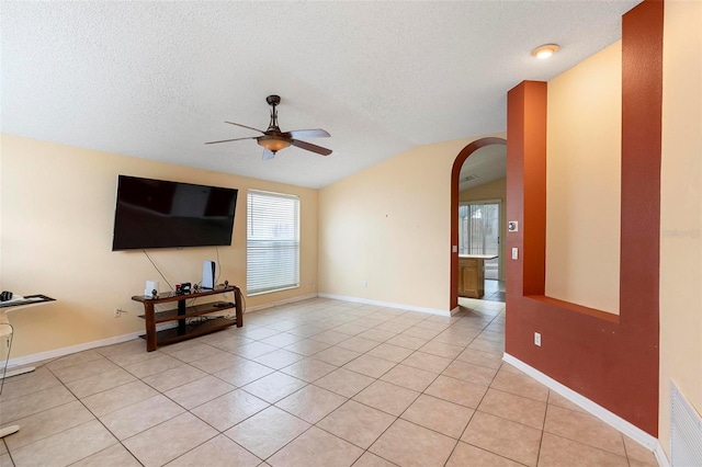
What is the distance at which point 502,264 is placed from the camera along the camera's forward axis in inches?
348

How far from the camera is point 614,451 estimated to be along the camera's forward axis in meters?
1.91

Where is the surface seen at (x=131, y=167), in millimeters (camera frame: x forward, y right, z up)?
(4082, -2968, 896)

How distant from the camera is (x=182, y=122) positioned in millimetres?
3482

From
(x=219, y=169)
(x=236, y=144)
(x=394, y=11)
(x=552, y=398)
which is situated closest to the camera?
(x=394, y=11)

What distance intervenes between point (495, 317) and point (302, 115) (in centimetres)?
436

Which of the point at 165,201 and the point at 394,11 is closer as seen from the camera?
the point at 394,11

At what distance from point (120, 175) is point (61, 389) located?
2.40 meters

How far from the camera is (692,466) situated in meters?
1.35

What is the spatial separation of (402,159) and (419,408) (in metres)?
4.27

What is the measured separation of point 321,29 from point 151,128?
2435mm

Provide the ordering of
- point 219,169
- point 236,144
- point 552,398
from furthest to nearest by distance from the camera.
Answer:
point 219,169 → point 236,144 → point 552,398

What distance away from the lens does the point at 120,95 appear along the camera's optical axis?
288cm

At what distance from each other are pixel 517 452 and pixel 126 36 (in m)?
3.93

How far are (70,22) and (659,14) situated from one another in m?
3.92

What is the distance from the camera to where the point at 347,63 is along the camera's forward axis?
2775 mm

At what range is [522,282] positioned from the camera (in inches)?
122

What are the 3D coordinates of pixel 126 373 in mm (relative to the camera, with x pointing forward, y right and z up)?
(3078, -2283, -1423)

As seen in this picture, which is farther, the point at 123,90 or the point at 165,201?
the point at 165,201

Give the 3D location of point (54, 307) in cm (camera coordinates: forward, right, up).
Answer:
(348, -341, -85)

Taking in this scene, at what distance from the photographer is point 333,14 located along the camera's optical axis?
2189mm

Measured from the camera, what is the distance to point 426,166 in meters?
5.32

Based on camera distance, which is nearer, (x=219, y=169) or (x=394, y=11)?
(x=394, y=11)
